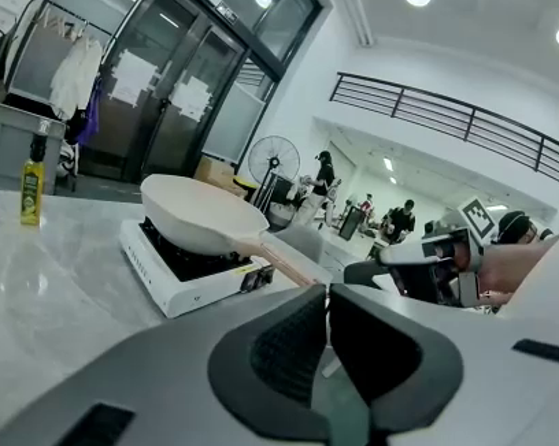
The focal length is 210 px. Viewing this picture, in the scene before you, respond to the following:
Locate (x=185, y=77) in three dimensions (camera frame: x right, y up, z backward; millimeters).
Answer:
(-1367, 1887, -2354)

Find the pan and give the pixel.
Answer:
(203,218)

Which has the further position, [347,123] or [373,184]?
[373,184]

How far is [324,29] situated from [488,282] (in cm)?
494.6

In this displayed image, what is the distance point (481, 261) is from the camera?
20.5cm

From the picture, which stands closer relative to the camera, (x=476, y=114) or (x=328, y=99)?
(x=476, y=114)

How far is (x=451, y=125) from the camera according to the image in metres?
2.638

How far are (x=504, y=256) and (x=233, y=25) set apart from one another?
3675mm

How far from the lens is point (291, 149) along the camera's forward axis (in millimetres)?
3045

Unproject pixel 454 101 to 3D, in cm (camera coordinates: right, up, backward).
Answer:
(316.8, 219.2, -252.4)

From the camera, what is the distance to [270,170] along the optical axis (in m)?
3.201

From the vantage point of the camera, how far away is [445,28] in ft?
6.374

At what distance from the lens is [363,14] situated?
2744 millimetres

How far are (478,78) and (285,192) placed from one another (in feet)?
14.774

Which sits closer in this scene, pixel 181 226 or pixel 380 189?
pixel 181 226

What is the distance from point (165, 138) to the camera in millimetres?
2655

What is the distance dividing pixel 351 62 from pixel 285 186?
11.724 feet

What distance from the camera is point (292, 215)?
3.531 m
